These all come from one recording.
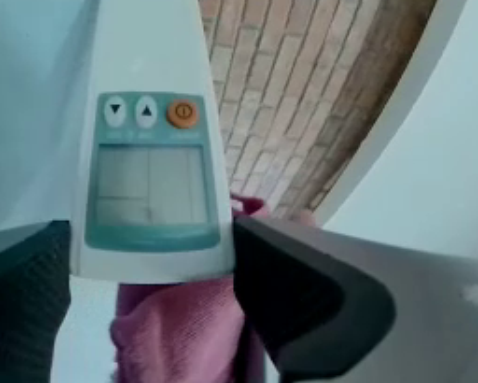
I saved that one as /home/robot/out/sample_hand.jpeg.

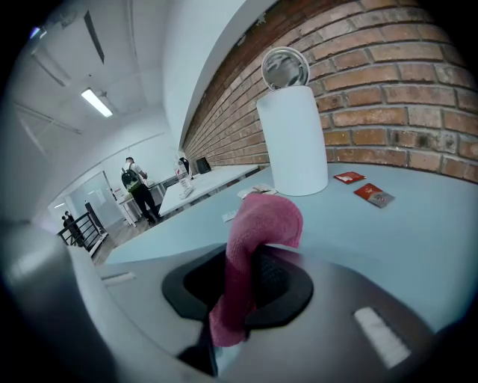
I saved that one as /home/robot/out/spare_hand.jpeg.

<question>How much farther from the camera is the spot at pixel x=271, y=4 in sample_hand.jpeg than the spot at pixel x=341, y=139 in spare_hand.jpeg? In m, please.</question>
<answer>0.314 meters</answer>
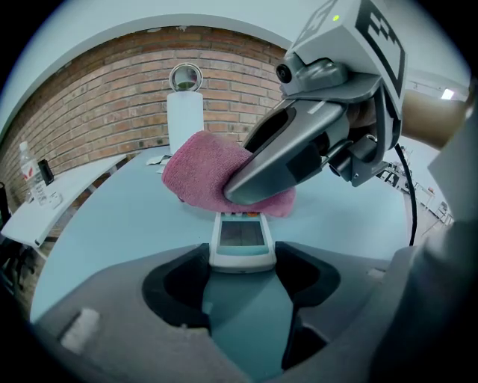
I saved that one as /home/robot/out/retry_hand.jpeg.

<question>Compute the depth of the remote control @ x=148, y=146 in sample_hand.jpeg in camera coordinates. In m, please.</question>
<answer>0.097 meters</answer>
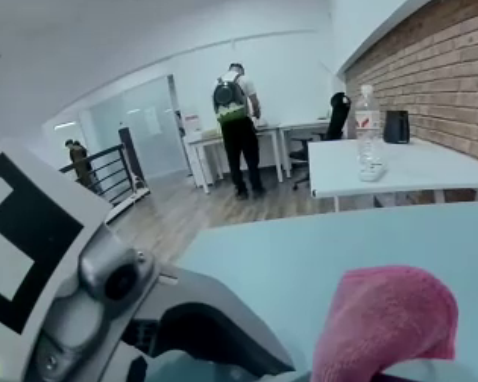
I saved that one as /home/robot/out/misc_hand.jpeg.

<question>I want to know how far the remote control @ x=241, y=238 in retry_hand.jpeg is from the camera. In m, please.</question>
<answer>0.102 meters</answer>
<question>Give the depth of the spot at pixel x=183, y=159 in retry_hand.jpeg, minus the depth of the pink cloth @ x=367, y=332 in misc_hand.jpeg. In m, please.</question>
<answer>0.039 meters</answer>
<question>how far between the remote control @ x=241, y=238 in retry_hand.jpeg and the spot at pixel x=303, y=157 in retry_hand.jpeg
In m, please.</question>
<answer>0.087 meters</answer>
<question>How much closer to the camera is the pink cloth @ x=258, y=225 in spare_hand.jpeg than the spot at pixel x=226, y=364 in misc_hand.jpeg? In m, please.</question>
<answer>0.063 meters</answer>
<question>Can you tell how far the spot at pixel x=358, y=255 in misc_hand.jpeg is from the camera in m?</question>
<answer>0.228 meters</answer>
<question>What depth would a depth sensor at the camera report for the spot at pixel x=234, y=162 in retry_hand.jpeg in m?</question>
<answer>0.106 meters</answer>
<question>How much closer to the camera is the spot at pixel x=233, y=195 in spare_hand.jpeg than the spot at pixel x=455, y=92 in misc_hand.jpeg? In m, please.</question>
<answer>0.288 meters</answer>
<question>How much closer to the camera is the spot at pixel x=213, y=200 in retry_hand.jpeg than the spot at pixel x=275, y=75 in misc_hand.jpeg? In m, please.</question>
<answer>3.319 meters</answer>
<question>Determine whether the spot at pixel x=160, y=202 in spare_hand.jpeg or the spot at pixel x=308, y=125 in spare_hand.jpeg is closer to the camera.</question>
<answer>The spot at pixel x=308, y=125 in spare_hand.jpeg</answer>
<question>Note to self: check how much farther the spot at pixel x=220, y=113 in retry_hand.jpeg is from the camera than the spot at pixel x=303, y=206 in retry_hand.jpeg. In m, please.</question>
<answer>0.385 meters</answer>
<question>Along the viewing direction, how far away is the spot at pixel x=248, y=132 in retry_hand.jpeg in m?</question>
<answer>0.662 meters</answer>
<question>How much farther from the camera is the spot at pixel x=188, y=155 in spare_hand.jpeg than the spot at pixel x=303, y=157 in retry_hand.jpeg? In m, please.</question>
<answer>2.601 meters</answer>
